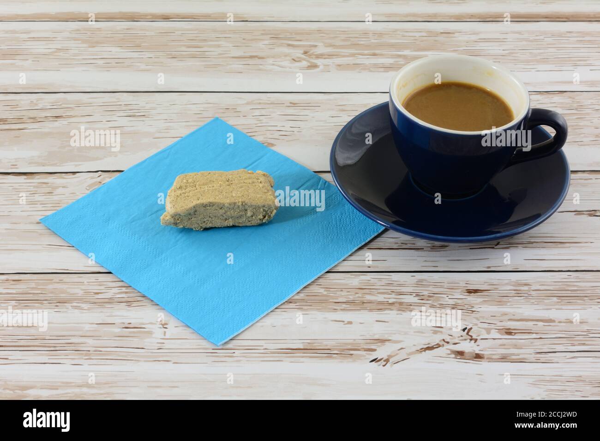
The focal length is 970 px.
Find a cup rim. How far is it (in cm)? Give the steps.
Position in the image: (465, 59)
Edge pixels: (389, 89), (528, 95)
Span in the image = √((528 - 389)² + (95 - 89)²) = 139 px
Real span ≈ 7.6 cm
Distance = focal length · real span / span in the image = 970 · 7.6 / 139 = 53.0 cm
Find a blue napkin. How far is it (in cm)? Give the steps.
Position in the image: (215, 255)
Edge pixels: (42, 221), (376, 233)
Span in the image = √((376 - 42)² + (233 - 221)²) = 334 px
Real span ≈ 18.4 cm
Distance = focal length · real span / span in the image = 970 · 18.4 / 334 = 53.4 cm
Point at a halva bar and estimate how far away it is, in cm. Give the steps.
Position in the image: (220, 199)
Edge pixels: (165, 205), (274, 194)
Span in the image = √((274 - 165)² + (205 - 194)²) = 110 px
Real span ≈ 6.1 cm
Distance = focal length · real span / span in the image = 970 · 6.1 / 110 = 53.8 cm
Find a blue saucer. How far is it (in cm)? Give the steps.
Position in the image: (419, 208)
Edge pixels: (331, 169), (556, 208)
Span in the image = √((556 - 331)² + (208 - 169)²) = 228 px
Real span ≈ 12.7 cm
Distance = focal length · real span / span in the image = 970 · 12.7 / 228 = 54.0 cm
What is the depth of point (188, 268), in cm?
51.8
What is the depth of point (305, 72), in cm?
67.0
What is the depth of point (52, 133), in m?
0.613
